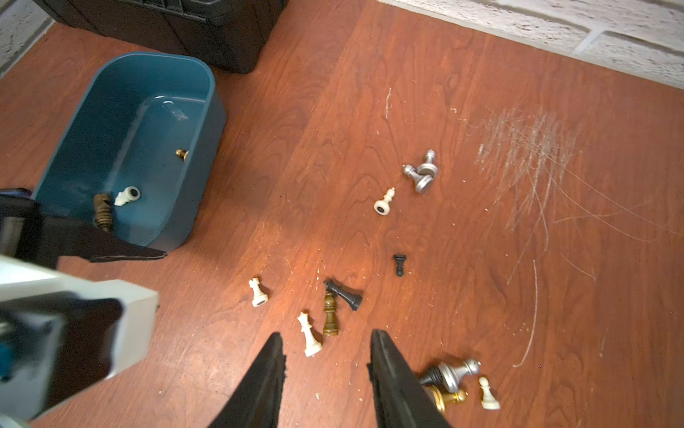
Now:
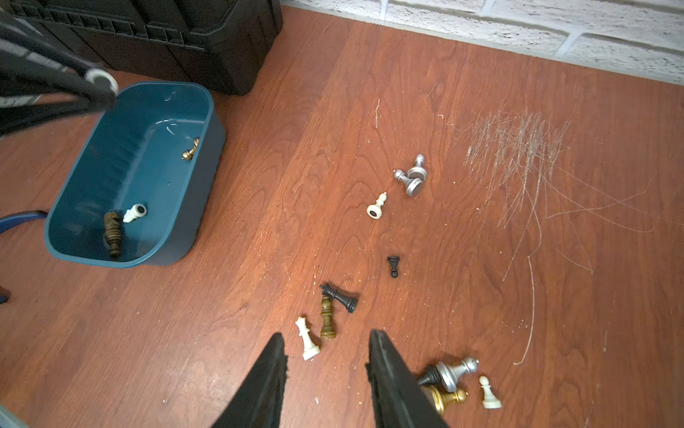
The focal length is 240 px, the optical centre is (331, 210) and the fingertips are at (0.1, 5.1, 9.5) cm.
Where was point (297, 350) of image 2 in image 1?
[298, 345]
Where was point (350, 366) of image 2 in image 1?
[352, 363]
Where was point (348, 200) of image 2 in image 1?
[354, 194]
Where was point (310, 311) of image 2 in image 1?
[313, 306]
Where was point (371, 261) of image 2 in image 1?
[376, 258]
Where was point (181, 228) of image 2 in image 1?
[180, 214]
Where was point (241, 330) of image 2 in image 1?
[241, 323]
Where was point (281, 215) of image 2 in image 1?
[284, 206]
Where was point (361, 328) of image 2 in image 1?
[364, 325]
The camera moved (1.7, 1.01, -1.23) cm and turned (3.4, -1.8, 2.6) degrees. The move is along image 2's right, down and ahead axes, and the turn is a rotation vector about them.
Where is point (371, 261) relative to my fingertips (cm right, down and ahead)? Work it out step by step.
Same point in image 1: (376, 258)
Lens distortion: small
Without the rotation = (376, 258) rotated by (-3.4, 1.8, -2.6) degrees = (387, 271)
Disparity in x = 387 - 371 = 16 px
Pixels from centre = 387 - 331 = 56 px
Depth = (focal length · move right - pixels from centre · move ahead) / disparity = (240 · 1.7 - 56 · (-1.23)) / 16 = (408 - (-68.88)) / 16 = 476.88 / 16 = 29.8 cm
Right of the camera ≈ 5.0 cm
Down from the camera ≈ 5.9 cm
Offset = (right, down, depth) - fingertips = (5.0, 5.9, 29.8) - (0.1, 5.1, 9.5) = (4.9, 0.8, 20.3) cm
Between the fingers? no
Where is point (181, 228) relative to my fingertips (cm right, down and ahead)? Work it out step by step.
Same point in image 1: (180, 214)
Lens distortion: small
Without the rotation = (180, 214) rotated by (-3.4, 1.8, -2.6) degrees = (190, 235)
Disparity in x = 190 - 181 = 9 px, too small to triangulate
Depth ≈ 28.6 cm
Right of the camera ≈ -17.8 cm
Down from the camera ≈ 2.0 cm
Offset = (right, down, depth) - fingertips = (-17.8, 2.0, 28.6) - (0.1, 5.1, 9.5) = (-17.9, -3.1, 19.1) cm
Between the fingers? no
